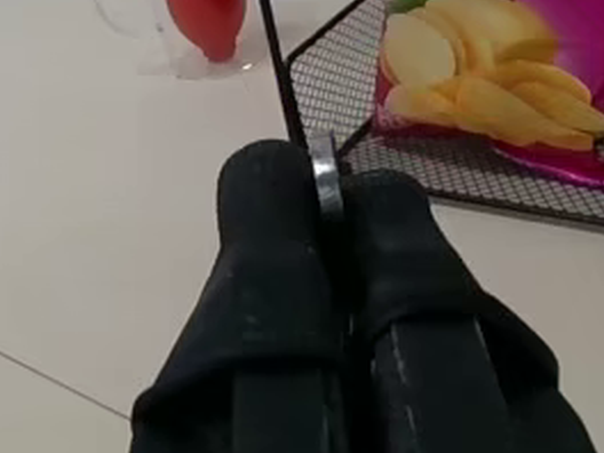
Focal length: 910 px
Q1. Work out how far the surface at x=497, y=403 is from the surface at x=435, y=312. Give it in m. Digits only.
A1. 0.009

Q2. what is distance of the surface at x=435, y=312 to the camera
Give it in m. Digits only.
A2. 0.072

Q3. Camera-to-surface at x=447, y=257 range in m? Digits only.
A3. 0.082

Q4. what's the gap in depth from the surface at x=497, y=403 to the surface at x=392, y=21
Give it in m. Digits only.
A4. 0.313

Q5. Estimate how far from the lens the surface at x=481, y=72 is. Give it in m. Digits only.
A5. 0.361

Q6. please estimate depth for the surface at x=362, y=257
Give it in m. Digits only.
A6. 0.084

Q7. What distance separates the surface at x=561, y=163 from the camera in m? Digits only.
A7. 0.381

